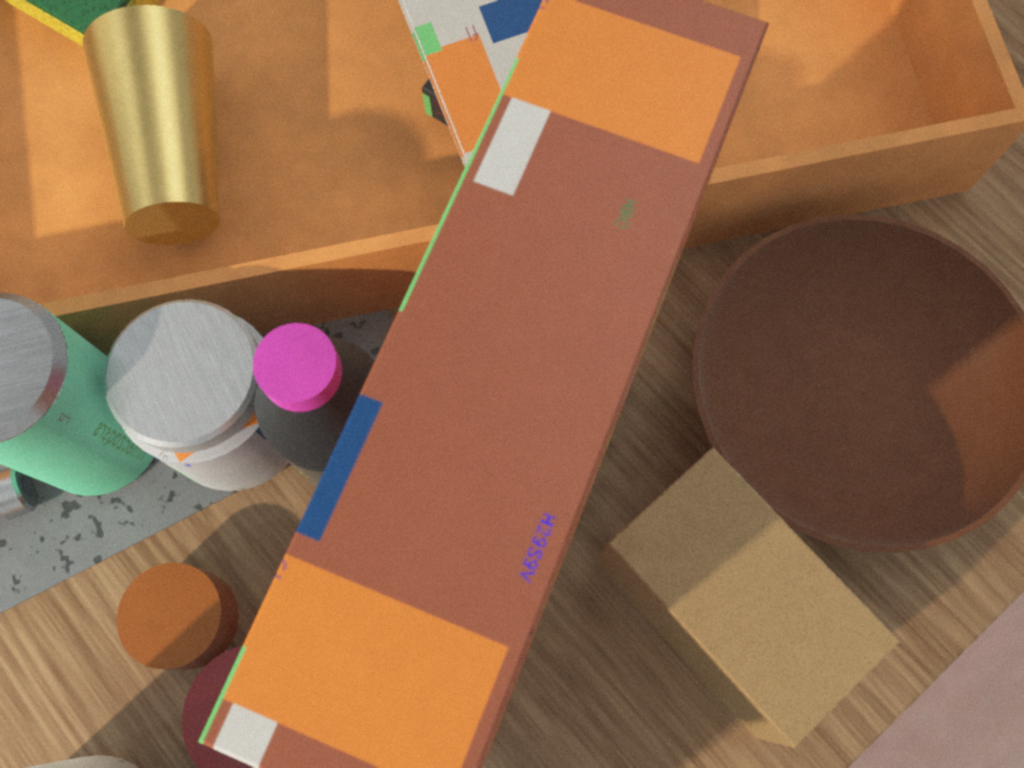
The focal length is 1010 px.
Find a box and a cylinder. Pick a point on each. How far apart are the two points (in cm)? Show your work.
Box: pixel (746, 602), depth: about 42.9 cm
Cylinder: pixel (177, 617), depth: about 46.8 cm
Difference across the image: about 25.6 cm
Depth difference = 46.8 - 42.9 = 3.9 cm
Straight-line distance = sqrt(difference across the image^2 + depth difference^2) = sqrt(25.6^2 + 3.9^2) = 25.9 cm
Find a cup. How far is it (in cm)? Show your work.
Location: (157, 120)
Edge pixels: (104, 136), (215, 111)
Apparent size = sqrt((215 - 104)^2 + (136 - 111)^2) = 114 px
Actual size: about 5.7 cm
Distance from the camera = focal length * actual size / apparent size = 1010 * 5.7 / 114 = 50.5 cm
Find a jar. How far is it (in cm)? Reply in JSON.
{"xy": [192, 393], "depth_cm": 43.1}
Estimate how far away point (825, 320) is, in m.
0.535
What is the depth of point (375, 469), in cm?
21.2
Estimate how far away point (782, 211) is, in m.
0.531
